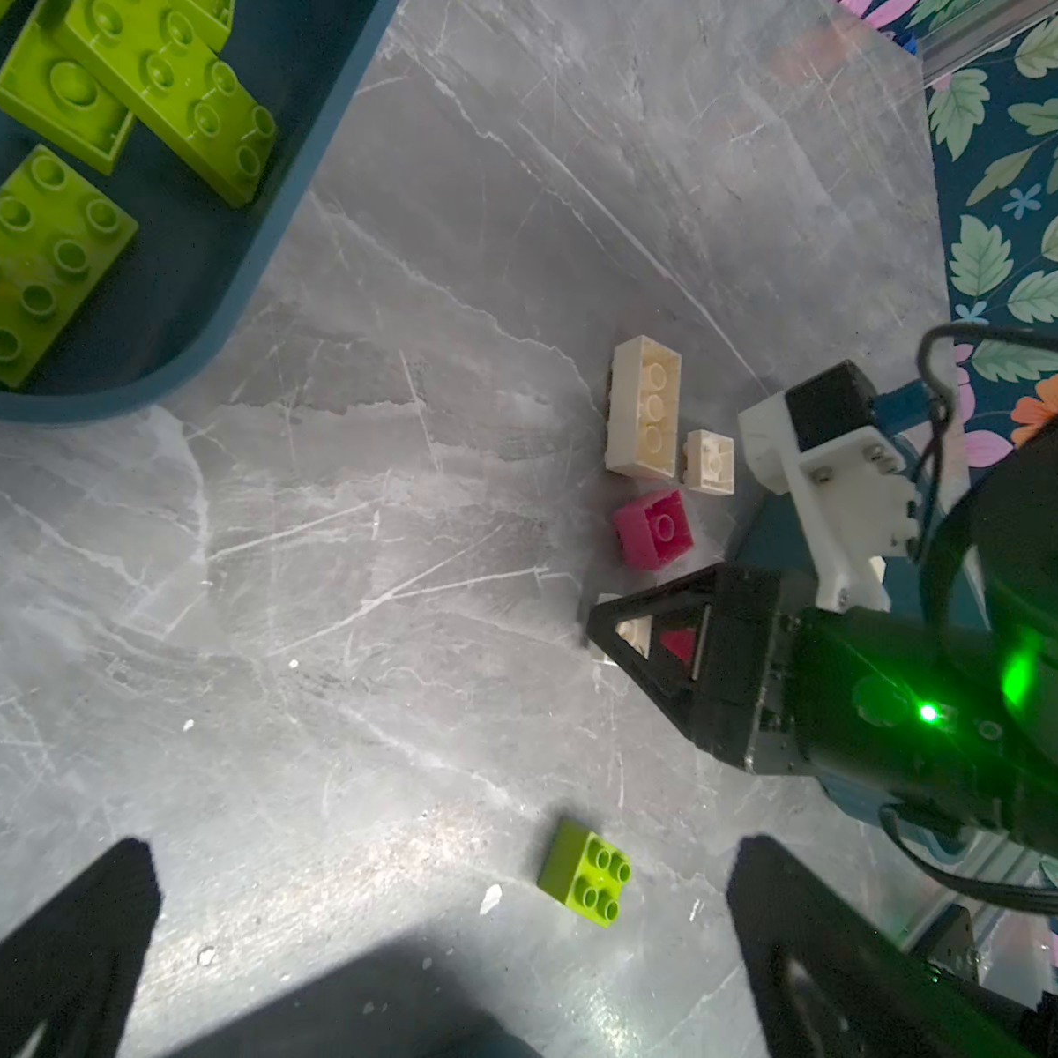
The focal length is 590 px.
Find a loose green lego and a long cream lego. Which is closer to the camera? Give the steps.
Loose green lego: pixel (586, 871), depth ≈ 26.9 cm
Long cream lego: pixel (644, 420), depth ≈ 30.4 cm
Compare the depths: 26.9 < 30.4
Closer to the camera: loose green lego
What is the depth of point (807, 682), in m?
0.204
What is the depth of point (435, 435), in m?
0.260
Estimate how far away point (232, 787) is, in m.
0.207
